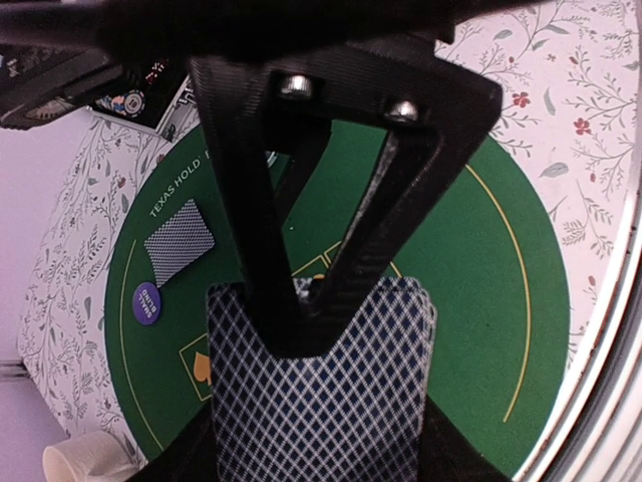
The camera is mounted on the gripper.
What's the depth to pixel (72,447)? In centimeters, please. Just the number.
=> 27.2
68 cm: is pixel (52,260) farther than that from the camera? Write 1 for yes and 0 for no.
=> 0
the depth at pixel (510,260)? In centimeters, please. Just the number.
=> 23.6
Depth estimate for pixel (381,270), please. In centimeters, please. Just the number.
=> 7.7
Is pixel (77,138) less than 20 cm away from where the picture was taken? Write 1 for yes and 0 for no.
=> 0
